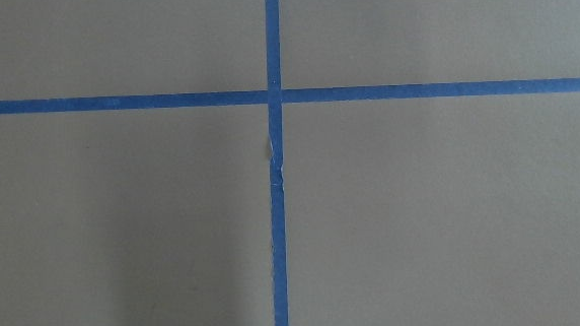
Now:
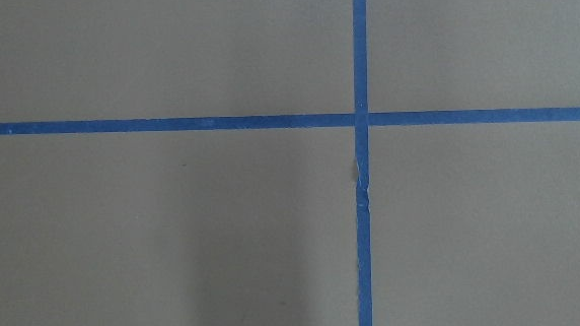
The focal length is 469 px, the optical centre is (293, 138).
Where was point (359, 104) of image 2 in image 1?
[272, 80]
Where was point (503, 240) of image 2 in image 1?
[416, 215]
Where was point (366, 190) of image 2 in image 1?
[280, 169]
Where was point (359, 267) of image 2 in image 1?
[274, 248]
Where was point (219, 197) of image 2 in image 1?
[126, 180]
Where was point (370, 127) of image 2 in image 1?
[283, 104]
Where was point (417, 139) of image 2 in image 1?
[330, 116]
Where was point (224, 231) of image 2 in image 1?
[132, 215]
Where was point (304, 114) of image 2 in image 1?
[215, 91]
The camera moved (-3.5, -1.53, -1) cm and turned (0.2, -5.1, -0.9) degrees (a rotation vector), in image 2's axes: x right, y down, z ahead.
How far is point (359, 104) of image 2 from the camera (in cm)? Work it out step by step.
In image 1: (272, 80)
Lens distortion: small
With the camera's turn undone = (272, 80) rotated by (-0.2, 5.1, 0.9) degrees = (315, 82)
Shift in x = 315 - 359 = -44 px
Pixels from centre = 315 - 293 = 22 px
Depth = (focal length · move right - pixels from centre · move ahead) / shift = (469 · (-3.5) - 22 · (-1)) / (-44) = (-1641.5 - (-22)) / (-44) = -1619.5 / (-44) = 36.8 cm
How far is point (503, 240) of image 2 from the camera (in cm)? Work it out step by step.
In image 1: (416, 215)
Lens distortion: small
With the camera's turn undone = (416, 215) rotated by (-0.2, 5.1, 0.9) degrees = (461, 221)
Shift in x = 461 - 503 = -42 px
Pixels from centre = 461 - 293 = 168 px
Depth = (focal length · move right - pixels from centre · move ahead) / shift = (469 · (-3.5) - 168 · (-1)) / (-42) = (-1641.5 - (-168)) / (-42) = -1473.5 / (-42) = 35.1 cm
